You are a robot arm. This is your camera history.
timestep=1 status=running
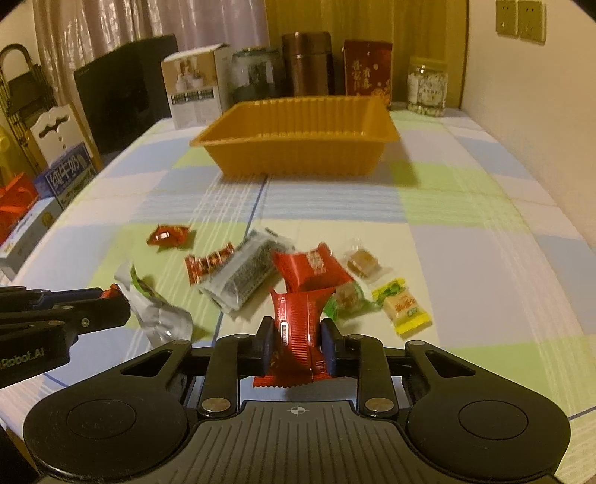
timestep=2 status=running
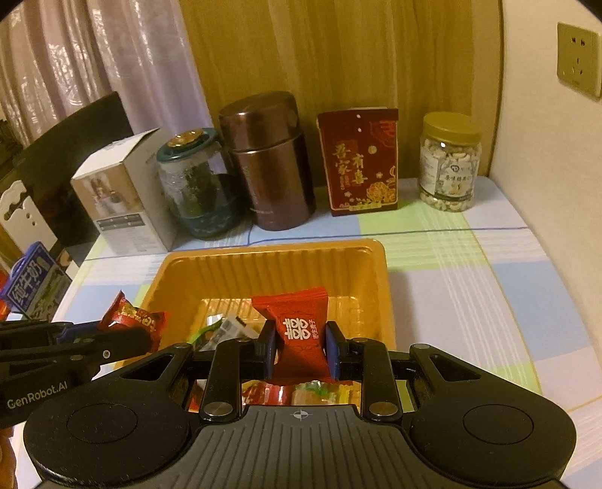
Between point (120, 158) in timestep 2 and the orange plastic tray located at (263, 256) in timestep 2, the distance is 26.2 cm.
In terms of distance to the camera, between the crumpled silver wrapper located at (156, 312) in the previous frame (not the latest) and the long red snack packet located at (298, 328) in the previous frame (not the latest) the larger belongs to the crumpled silver wrapper.
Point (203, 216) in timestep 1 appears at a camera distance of 32.4 cm.
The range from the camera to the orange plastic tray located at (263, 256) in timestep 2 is 31.6 cm.
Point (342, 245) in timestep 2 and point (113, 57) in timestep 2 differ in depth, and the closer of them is point (342, 245) in timestep 2.
